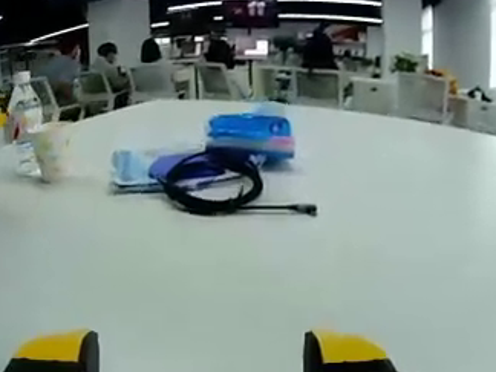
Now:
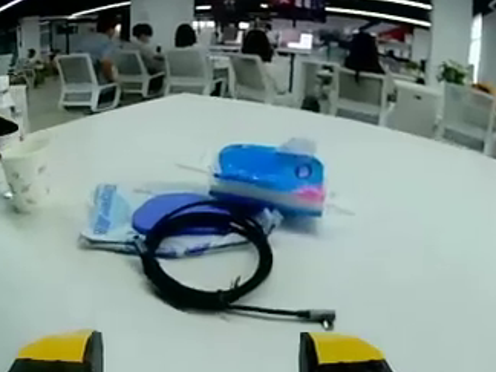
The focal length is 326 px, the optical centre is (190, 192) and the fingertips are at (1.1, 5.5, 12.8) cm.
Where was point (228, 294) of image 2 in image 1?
[236, 201]
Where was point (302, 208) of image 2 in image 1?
[278, 151]
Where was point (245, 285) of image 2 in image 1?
[247, 195]
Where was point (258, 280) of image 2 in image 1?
[254, 194]
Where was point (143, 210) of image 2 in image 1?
[156, 164]
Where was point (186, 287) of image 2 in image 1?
[204, 200]
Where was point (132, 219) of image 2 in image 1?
[149, 171]
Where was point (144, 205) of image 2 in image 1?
[156, 162]
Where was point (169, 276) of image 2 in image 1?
[190, 195]
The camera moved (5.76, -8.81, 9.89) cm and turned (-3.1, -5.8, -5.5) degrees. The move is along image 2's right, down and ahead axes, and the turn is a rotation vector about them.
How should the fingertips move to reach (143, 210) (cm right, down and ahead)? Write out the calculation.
Same point in image 1: (156, 164)
Lens distortion: small
Without the rotation = (156, 164) rotated by (3.1, 5.8, 5.5) degrees = (193, 145)
Parallax in y = 145 - 210 = -65 px
Pixels from centre = 145 - 192 = -47 px
Depth = (focal length · move down - pixels from centre · move ahead) / parallax = (326 · (-8.81) - (-47) · 9.89) / (-65) = (-2872.06 - (-464.83)) / (-65) = -2407.23 / (-65) = 37.0 cm
Right of the camera = (x - centre x) · depth / focal length = (143 - 190) · 37.0 / 326 = -5.3 cm
Down from the camera = (y - centre y) · depth / focal length = (210 - 192) · 37.0 / 326 = 2.0 cm
Offset = (right, down, depth) - fingertips = (-5.3, 2.0, 37.0) - (1.1, 5.5, 12.8) = (-6.4, -3.5, 24.2) cm
Between the fingers? no
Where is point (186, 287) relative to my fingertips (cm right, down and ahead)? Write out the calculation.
Same point in image 1: (204, 200)
Lens distortion: small
Without the rotation = (204, 200) rotated by (3.1, 5.8, 5.5) degrees = (237, 185)
Parallax in y = 185 - 287 = -102 px
Pixels from centre = 185 - 192 = -7 px
Depth = (focal length · move down - pixels from centre · move ahead) / parallax = (326 · (-8.81) - (-7) · 9.89) / (-102) = (-2872.06 - (-69.23)) / (-102) = -2802.83 / (-102) = 27.5 cm
Right of the camera ≈ -0.4 cm
Down from the camera ≈ 8.2 cm
Offset = (right, down, depth) - fingertips = (-0.4, 8.2, 27.5) - (1.1, 5.5, 12.8) = (-1.5, 2.7, 14.7) cm
Between the fingers? no
